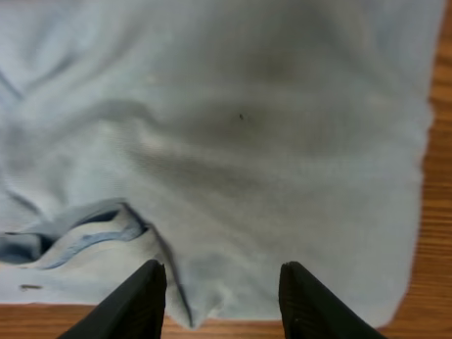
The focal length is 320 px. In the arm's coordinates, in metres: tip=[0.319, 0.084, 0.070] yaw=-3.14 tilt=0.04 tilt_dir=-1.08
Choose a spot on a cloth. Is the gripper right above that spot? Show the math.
Cloth: at (214, 104)
Going straight down, the gripper lands at: (225, 174)
Gap right in the image ≈ -0.005 m
Gap up in the image ≈ 0.036 m
Image right, in the arm's axes = (cos(yaw), sin(yaw)) = (cos(-3.14), sin(-3.14)) = (-1.000, -0.002)
Image up, in the arm's axes = (-sin(yaw), cos(yaw)) = (0.002, -1.000)
Move = gap right · image right + gap up · image up = -0.005 · (-1.000, -0.002) + 0.036 · (0.002, -1.000) = (0.005, -0.036) m
Goal = tip + move = (0.319, 0.084) + (0.005, -0.036) = (0.324, 0.048) m
Length of the move = √(0.005² + (-0.036)²) = 0.036 m
Lined up (within 0.02 m)? 0.036 ≥ 0.02, so no
